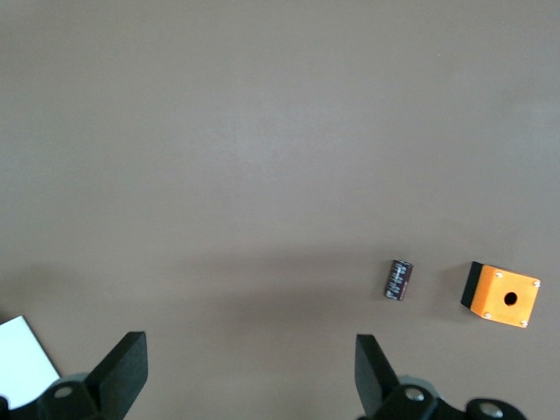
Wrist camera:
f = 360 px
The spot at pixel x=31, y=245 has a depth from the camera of 23.0 inches.
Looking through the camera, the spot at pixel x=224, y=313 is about 23.4 inches away.
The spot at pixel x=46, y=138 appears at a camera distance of 22.5 inches.
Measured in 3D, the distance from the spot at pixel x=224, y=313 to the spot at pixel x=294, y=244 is 6.6 inches.
